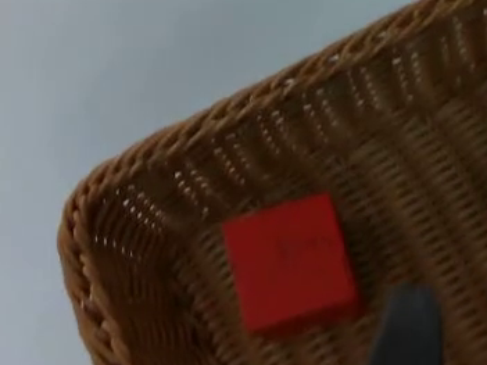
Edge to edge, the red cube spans 4.9 cm.
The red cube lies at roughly 35.8 cm from the camera.
